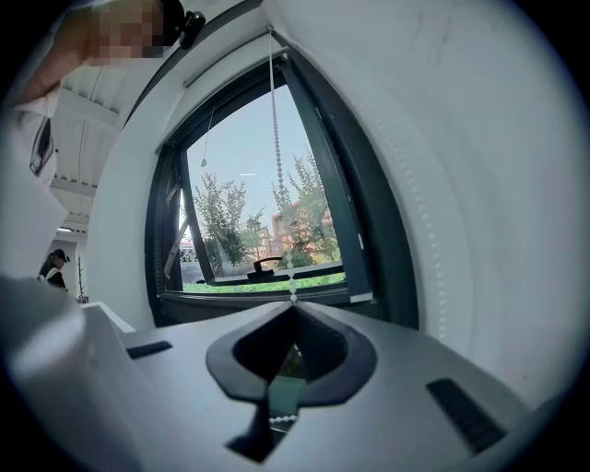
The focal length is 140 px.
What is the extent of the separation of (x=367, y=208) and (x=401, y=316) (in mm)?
139

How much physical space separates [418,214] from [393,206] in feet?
0.138

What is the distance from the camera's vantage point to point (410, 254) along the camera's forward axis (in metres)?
0.132

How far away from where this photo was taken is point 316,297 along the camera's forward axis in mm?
198

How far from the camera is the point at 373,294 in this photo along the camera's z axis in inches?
6.79

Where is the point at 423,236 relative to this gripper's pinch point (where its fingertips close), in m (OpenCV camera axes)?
(0.130, -0.050, -0.002)

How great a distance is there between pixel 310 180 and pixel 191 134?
0.655m

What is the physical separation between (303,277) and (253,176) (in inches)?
16.37

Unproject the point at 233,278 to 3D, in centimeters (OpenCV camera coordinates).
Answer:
(-27.0, 20.4, 57.2)

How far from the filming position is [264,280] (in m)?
0.513

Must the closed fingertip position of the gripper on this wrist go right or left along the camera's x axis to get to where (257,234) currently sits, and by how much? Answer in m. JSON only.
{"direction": "left", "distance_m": 0.133}

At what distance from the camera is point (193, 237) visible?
604 mm

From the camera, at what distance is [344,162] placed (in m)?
0.210

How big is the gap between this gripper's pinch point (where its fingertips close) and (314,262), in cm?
36.5

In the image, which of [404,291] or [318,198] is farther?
[318,198]

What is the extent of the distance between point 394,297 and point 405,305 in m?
0.018

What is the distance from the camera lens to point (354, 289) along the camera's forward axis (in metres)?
0.181

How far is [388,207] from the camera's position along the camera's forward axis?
0.482ft

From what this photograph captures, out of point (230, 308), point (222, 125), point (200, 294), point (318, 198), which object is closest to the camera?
point (230, 308)

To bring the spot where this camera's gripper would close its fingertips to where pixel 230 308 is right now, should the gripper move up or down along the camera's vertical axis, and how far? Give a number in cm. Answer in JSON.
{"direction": "down", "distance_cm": 10.6}

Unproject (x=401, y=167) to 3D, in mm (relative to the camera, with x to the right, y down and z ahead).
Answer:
(108, -66, 113)

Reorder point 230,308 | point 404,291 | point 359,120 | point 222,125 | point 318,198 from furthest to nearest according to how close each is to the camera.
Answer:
point 222,125 → point 318,198 → point 230,308 → point 359,120 → point 404,291

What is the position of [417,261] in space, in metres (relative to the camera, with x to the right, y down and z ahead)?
(0.134, 0.031, 0.122)

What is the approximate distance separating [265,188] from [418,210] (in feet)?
1.538

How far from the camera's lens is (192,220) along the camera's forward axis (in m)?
0.606

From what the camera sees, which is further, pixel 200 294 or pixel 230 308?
pixel 200 294

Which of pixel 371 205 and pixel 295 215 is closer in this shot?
pixel 371 205
